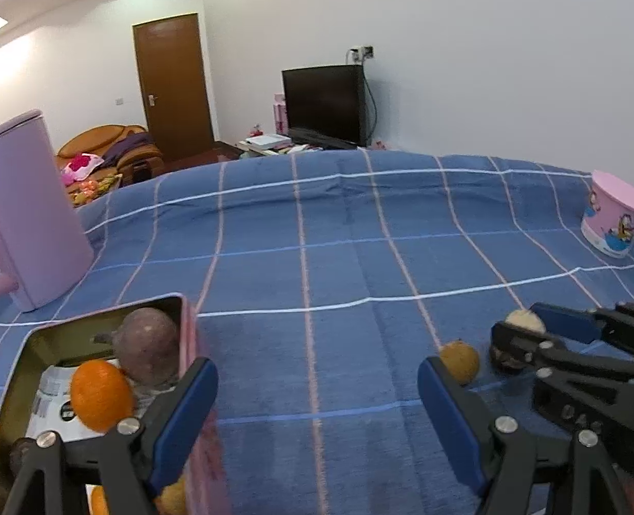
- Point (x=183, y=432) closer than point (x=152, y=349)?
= Yes.
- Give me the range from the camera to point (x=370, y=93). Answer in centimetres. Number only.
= 152.5
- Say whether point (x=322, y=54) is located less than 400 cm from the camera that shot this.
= Yes.
